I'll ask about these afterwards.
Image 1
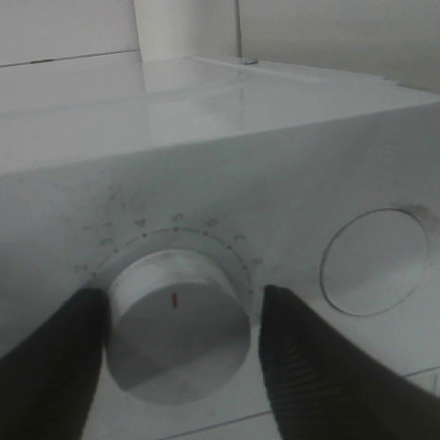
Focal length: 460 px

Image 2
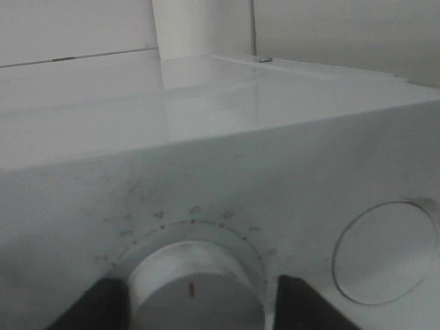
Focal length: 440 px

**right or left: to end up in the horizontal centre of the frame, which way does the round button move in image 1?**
Left.

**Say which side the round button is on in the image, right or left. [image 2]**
Right.

